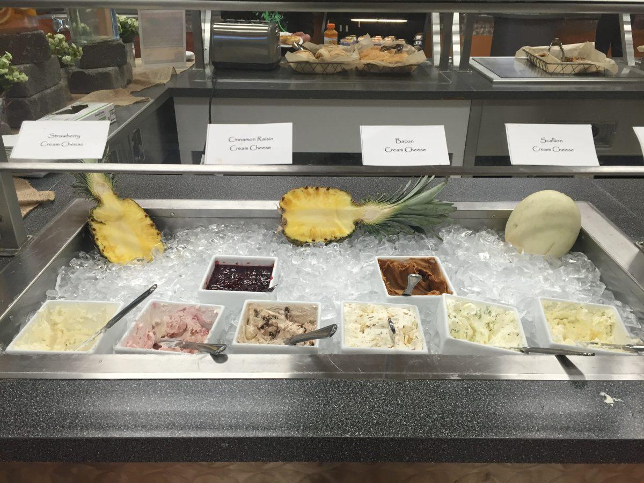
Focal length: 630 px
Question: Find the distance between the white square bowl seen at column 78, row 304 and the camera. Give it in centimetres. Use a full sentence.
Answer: Looking through the camera, the white square bowl seen at column 78, row 304 is about 92.0 cm away.

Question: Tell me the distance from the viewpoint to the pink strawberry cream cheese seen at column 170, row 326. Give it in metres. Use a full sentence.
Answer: Relative to the camera, the pink strawberry cream cheese seen at column 170, row 326 sits at a depth of 0.908 m.

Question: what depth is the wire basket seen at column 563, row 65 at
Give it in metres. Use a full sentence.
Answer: The estimated depth of the wire basket seen at column 563, row 65 from the camera is 1.767 m.

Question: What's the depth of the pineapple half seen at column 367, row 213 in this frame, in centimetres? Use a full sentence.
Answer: The z-distance from the camera to the pineapple half seen at column 367, row 213 is 111.3 cm.

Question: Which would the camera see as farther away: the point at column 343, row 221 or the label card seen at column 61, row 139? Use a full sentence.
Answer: Between the point at column 343, row 221 and the label card seen at column 61, row 139, the one lying at greater depth is the point at column 343, row 221.

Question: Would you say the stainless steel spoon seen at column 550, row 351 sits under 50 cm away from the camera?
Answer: no

